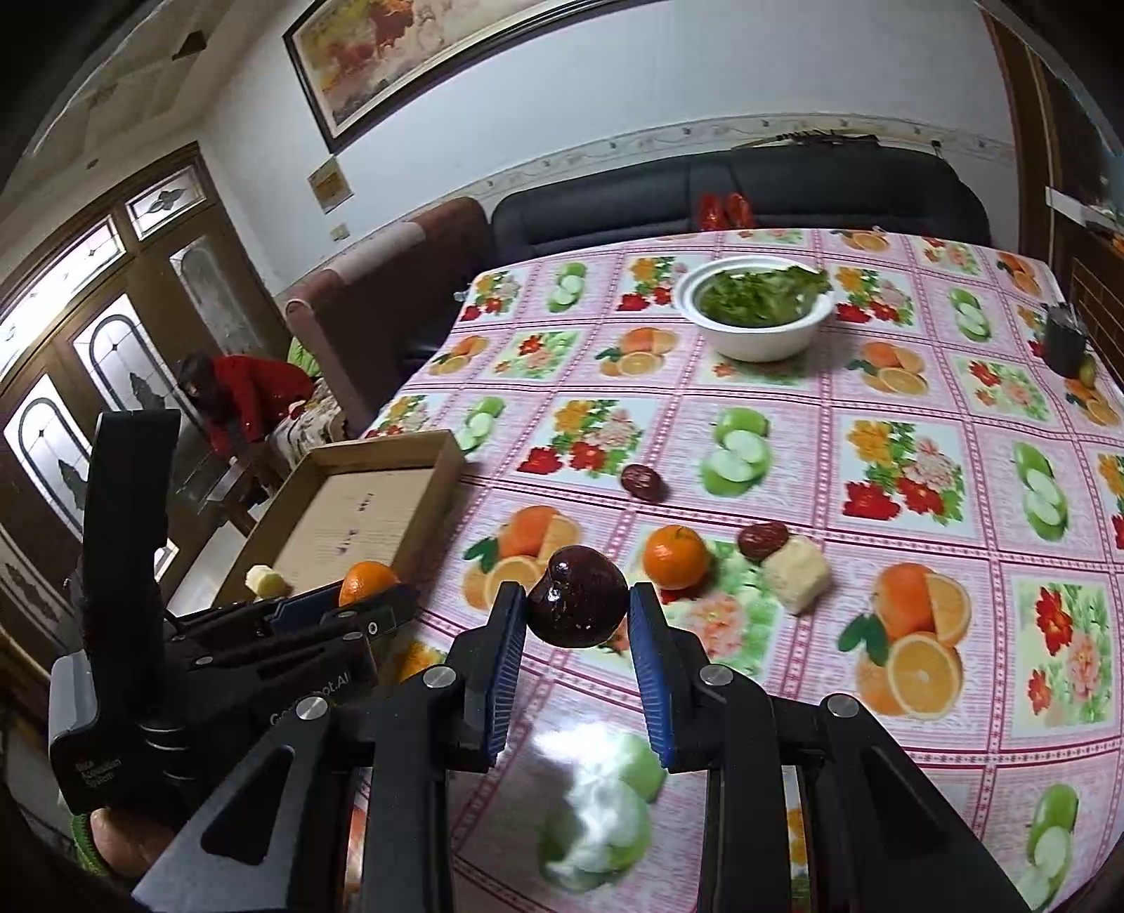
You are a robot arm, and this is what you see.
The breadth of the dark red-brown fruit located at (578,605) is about 1.0 inches.
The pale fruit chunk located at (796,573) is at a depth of 7.6 inches.
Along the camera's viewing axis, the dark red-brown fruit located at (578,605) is 4.7 inches out.
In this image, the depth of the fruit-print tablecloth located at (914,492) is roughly 8.6 inches.
